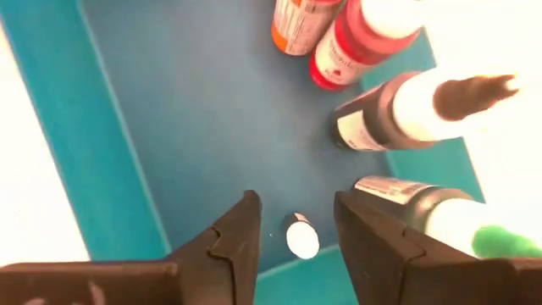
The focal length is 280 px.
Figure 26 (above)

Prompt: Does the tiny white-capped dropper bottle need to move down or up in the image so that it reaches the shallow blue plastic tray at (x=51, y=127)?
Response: up

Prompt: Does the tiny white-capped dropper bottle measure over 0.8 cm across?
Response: yep

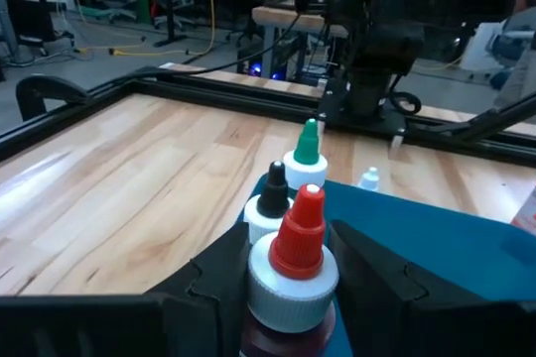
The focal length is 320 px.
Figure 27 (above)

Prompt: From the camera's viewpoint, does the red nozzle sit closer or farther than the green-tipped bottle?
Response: closer

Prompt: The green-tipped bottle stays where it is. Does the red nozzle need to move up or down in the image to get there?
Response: up

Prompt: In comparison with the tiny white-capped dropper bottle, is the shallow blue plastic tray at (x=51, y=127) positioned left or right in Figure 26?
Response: left

